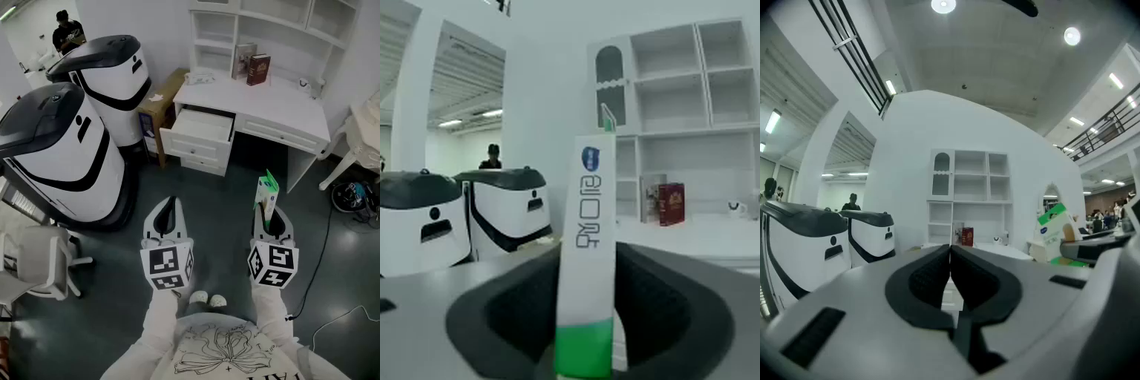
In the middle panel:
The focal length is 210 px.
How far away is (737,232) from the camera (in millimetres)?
811

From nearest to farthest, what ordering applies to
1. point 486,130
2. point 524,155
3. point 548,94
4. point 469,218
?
point 469,218 → point 548,94 → point 524,155 → point 486,130

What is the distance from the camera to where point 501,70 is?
9.274 ft

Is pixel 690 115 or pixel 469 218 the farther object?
pixel 469 218

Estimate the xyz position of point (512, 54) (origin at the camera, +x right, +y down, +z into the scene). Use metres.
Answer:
(-0.661, -1.418, 1.884)

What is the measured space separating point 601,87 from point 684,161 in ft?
2.347

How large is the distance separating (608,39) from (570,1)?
0.890m

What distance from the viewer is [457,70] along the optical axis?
8.976 ft

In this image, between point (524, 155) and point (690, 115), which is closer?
point (690, 115)

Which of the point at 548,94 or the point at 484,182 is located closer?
the point at 484,182

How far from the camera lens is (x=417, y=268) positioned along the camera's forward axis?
0.750 m

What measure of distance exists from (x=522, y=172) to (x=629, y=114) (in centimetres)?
77.1

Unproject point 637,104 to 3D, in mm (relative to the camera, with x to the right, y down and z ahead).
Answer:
(394, -490, 1096)

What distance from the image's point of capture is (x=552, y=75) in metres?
1.642

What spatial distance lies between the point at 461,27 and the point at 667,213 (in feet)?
7.501

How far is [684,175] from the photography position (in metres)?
1.216

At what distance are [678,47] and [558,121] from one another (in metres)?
1.094

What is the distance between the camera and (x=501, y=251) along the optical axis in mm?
1255

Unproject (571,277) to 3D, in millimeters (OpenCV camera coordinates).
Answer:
(0, 41, 97)

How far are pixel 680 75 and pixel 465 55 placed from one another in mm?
2759

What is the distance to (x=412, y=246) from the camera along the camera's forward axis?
0.742 metres

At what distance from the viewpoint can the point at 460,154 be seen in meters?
6.300

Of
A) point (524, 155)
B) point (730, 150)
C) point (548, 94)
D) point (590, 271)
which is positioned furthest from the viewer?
point (524, 155)
